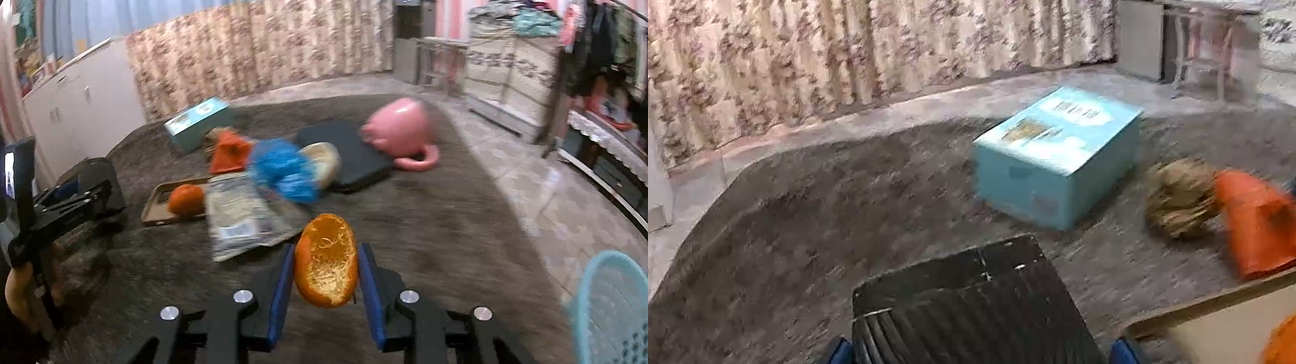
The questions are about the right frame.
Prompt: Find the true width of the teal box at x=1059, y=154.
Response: 8.3 centimetres

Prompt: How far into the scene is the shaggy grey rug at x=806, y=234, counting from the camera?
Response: 28.5 centimetres

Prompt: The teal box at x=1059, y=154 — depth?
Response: 26.9 centimetres

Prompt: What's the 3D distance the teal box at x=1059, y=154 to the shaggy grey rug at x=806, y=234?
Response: 17.1 centimetres

